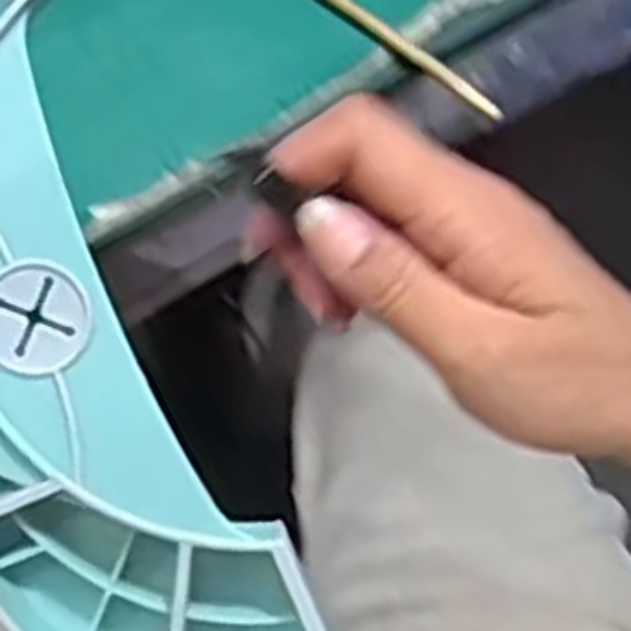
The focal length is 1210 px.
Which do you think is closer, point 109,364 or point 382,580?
point 109,364

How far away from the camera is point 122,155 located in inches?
17.36

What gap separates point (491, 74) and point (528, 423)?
41.8 cm

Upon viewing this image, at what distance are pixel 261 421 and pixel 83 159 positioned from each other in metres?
0.325

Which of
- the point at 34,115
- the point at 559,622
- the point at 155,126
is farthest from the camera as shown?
the point at 559,622

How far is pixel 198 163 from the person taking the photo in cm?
45.2

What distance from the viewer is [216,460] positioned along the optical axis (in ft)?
2.385

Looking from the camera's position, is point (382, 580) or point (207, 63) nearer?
point (207, 63)

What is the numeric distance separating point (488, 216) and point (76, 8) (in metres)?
0.214

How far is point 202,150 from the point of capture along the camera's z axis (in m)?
0.453

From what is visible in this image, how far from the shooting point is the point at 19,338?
11.79 inches

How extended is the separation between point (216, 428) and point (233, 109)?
306 mm

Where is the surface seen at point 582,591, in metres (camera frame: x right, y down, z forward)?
(0.130, 0.135, 0.611)

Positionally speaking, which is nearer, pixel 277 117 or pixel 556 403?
pixel 556 403

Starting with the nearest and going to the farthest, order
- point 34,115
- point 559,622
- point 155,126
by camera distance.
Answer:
point 34,115 → point 155,126 → point 559,622

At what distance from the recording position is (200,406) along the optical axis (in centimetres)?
72.5

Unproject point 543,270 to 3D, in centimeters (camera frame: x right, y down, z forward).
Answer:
(5.8, -1.2, 31.5)

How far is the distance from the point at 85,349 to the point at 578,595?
1.255 ft

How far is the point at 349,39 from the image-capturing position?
0.470 m

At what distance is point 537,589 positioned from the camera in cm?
61.4

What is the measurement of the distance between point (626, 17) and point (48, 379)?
1.716ft

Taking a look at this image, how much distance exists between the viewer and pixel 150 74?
45.6 cm

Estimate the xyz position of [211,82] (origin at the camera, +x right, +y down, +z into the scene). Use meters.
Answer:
(-0.040, -0.090, 0.462)
